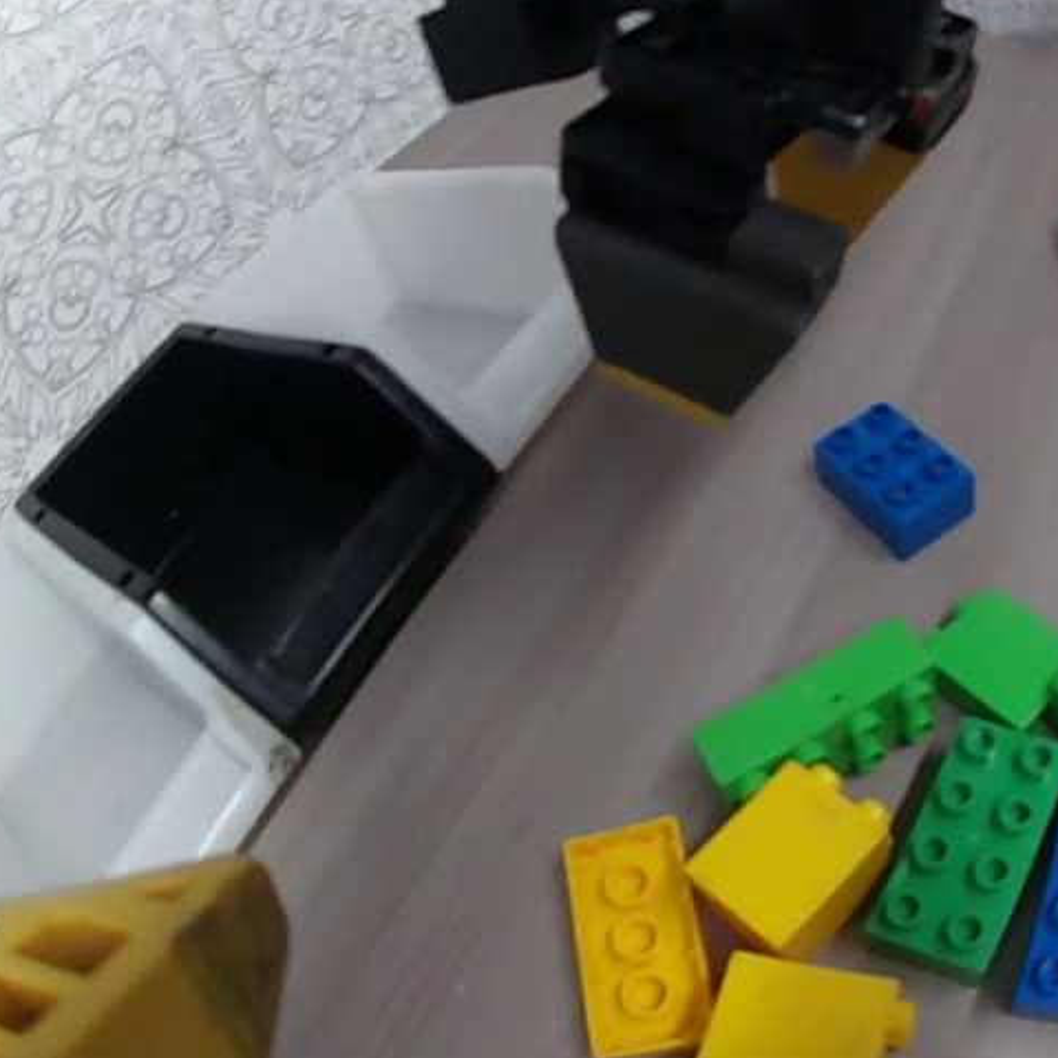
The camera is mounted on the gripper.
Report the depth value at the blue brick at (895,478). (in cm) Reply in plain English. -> Relative to the camera, the blue brick at (895,478) sits at a depth of 28.9 cm.
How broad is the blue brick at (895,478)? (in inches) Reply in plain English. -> A gripper closing on the blue brick at (895,478) needs an opening of about 1.9 in.
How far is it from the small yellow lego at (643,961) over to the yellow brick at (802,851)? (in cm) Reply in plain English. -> distance from the small yellow lego at (643,961) to the yellow brick at (802,851) is roughly 5.3 cm
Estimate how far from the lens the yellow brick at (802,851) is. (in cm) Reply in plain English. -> The yellow brick at (802,851) lies at roughly 20.1 cm from the camera.
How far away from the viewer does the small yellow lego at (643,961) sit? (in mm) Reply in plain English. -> Relative to the camera, the small yellow lego at (643,961) sits at a depth of 211 mm.
